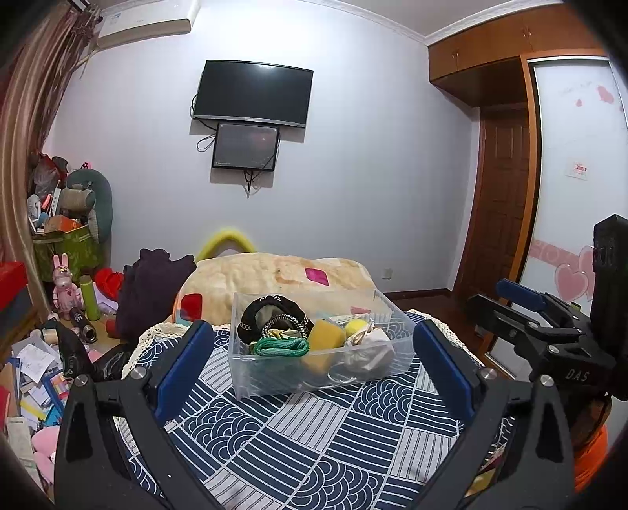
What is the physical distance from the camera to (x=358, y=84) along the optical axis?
57.49 inches

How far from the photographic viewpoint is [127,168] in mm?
1185

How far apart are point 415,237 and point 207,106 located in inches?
75.80

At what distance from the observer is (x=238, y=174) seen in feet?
4.762

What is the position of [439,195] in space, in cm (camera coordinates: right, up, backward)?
(114.5, 53.1, -195.7)

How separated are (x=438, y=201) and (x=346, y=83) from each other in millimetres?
1300

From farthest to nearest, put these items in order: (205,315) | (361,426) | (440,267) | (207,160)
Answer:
(440,267), (207,160), (205,315), (361,426)

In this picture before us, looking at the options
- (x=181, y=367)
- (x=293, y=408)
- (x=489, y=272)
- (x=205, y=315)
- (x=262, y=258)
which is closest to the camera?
(x=181, y=367)

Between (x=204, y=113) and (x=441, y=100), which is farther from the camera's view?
(x=441, y=100)

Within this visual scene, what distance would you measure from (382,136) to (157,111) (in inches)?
64.45

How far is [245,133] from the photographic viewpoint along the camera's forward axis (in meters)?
1.316

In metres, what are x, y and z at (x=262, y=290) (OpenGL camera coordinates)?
(-0.161, -0.115, -0.736)

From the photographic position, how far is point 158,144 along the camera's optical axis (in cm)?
121.8

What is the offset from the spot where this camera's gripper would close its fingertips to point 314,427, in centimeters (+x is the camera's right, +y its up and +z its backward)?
(0.0, -16.4, -9.4)

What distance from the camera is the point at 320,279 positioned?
88.6 cm

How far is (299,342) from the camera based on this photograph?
0.257 meters

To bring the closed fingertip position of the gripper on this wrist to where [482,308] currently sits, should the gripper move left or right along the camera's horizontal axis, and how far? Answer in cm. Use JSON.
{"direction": "right", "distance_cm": 10.7}

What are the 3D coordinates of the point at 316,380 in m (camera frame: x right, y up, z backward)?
(0.003, -0.159, -0.272)

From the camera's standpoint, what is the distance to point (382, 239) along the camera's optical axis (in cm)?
190.9

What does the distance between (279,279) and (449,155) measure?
2013 millimetres

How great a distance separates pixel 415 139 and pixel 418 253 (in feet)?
3.332

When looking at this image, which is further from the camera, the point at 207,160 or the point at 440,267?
the point at 440,267

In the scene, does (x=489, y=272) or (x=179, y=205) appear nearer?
(x=179, y=205)

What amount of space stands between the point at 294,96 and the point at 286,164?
0.479m

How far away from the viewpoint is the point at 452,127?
1795 millimetres

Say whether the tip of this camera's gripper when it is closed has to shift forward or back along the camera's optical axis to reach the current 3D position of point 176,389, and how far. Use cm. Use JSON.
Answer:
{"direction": "back", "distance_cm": 6.2}

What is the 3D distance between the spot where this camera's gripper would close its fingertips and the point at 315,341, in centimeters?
18.2
